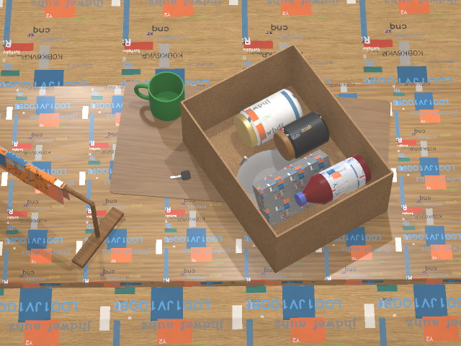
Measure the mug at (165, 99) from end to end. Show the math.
Real size ≈ 11.1 cm
Opposite edges: (153, 76), (176, 118)
Size in pixels = √((176 - 153)² + (118 - 76)²) = 48 px
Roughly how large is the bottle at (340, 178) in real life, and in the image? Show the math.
Real size ≈ 17.8 cm
Opposite edges: (296, 201), (367, 165)
Size in pixels = √((367 - 296)² + (201 - 165)²) = 80 px
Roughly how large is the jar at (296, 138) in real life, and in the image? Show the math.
Real size ≈ 12.1 cm
Opposite edges: (278, 148), (325, 123)
Size in pixels = √((325 - 278)² + (148 - 123)²) = 53 px
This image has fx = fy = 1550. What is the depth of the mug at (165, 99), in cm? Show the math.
Depth = focal length × real size / size in pixels = 1550 × 11.1 / 48 = 358.4 cm
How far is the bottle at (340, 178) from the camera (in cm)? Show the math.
Depth = focal length × real size / size in pixels = 1550 × 17.8 / 80 = 344.9 cm
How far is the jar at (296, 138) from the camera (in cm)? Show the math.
Depth = focal length × real size / size in pixels = 1550 × 12.1 / 53 = 353.9 cm
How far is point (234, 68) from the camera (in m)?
4.84
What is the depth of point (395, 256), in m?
3.45
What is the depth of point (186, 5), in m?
4.96
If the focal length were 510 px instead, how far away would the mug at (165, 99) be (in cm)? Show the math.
Depth = focal length × real size / size in pixels = 510 × 11.1 / 48 = 117.9 cm
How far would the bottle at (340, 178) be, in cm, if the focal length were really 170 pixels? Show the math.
Depth = focal length × real size / size in pixels = 170 × 17.8 / 80 = 37.8 cm
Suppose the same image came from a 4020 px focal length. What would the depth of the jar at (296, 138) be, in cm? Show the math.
Depth = focal length × real size / size in pixels = 4020 × 12.1 / 53 = 917.8 cm
